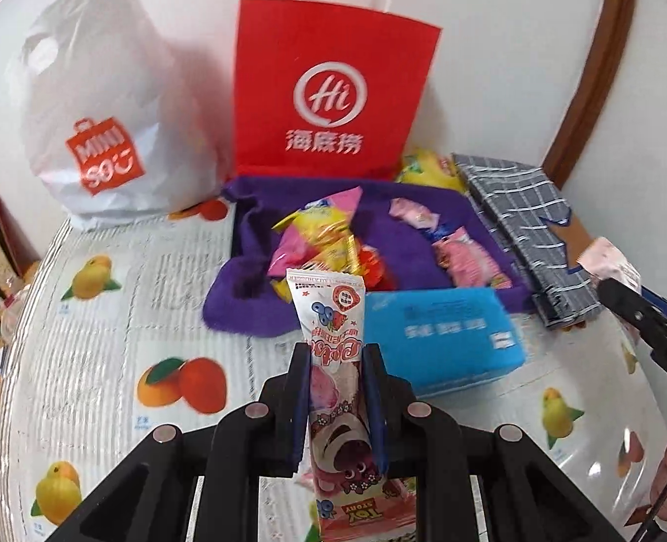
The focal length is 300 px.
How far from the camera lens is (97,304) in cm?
24.7

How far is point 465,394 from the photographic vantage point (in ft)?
0.82

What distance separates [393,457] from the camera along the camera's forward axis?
0.06 m

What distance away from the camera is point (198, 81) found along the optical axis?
33.9 centimetres

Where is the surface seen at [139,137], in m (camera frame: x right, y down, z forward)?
(-0.206, -0.142, 0.252)

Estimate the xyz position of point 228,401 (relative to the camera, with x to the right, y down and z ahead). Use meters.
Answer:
(-0.084, 0.104, 0.217)

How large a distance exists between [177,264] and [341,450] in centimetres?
28.3

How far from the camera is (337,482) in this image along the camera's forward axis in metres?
0.08

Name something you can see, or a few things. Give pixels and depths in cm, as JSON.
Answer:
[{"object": "fruit-print tabletop", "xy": [108, 328], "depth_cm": 23.4}, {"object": "blue box", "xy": [444, 340], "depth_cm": 21.8}, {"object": "purple cloth", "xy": [390, 209], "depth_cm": 39.1}, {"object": "white plastic bag", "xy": [108, 96], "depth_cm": 19.7}, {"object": "long Toy Story snack stick", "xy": [335, 377], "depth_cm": 10.3}, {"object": "red paper bag", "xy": [330, 86], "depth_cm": 30.2}]

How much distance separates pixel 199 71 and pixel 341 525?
0.48 metres

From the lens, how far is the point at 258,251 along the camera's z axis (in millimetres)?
304

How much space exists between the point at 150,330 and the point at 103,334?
2.17 inches

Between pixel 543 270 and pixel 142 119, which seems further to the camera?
pixel 543 270

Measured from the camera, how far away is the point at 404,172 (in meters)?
0.43

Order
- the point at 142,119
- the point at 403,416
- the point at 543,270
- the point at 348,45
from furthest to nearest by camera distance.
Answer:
the point at 543,270
the point at 348,45
the point at 142,119
the point at 403,416

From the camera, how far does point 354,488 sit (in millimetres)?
80

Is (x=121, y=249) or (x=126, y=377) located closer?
(x=126, y=377)

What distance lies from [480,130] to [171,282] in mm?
577
